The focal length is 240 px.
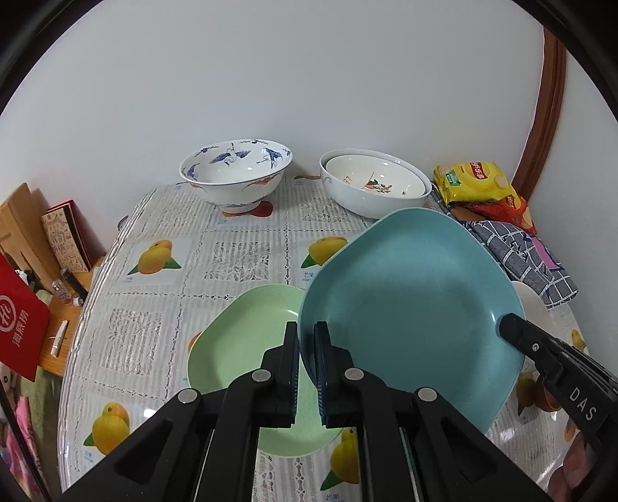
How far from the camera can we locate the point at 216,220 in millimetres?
346

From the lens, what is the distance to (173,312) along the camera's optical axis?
0.771 ft

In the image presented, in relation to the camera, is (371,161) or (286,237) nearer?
(286,237)

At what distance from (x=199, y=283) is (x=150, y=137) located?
346mm

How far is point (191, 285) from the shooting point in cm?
26.0

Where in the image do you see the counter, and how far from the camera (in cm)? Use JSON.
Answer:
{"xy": [240, 255], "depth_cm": 29.9}

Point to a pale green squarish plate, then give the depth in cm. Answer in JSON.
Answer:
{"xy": [247, 340], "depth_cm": 21.4}

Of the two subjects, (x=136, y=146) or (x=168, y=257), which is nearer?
(x=168, y=257)

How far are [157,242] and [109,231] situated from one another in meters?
0.36

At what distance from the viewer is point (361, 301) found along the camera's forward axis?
0.14 meters

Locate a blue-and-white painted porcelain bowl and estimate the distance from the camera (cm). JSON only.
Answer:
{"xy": [236, 174], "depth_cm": 40.2}

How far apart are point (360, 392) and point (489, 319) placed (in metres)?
0.13

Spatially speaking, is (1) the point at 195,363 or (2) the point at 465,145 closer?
(1) the point at 195,363

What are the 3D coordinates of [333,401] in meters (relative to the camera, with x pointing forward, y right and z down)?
(0.070, 0.009, 0.044)

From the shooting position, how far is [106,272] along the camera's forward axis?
26.1cm

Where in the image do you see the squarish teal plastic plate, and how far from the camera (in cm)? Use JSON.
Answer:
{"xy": [417, 309], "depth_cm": 14.0}

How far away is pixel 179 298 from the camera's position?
0.25 m

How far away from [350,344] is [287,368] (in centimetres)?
5.6

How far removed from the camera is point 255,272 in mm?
279

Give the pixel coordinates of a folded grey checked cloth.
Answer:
[522,251]

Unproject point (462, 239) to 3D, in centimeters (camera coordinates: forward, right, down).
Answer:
(14.1, 11.1, -2.0)

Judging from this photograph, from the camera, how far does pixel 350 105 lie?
362 millimetres
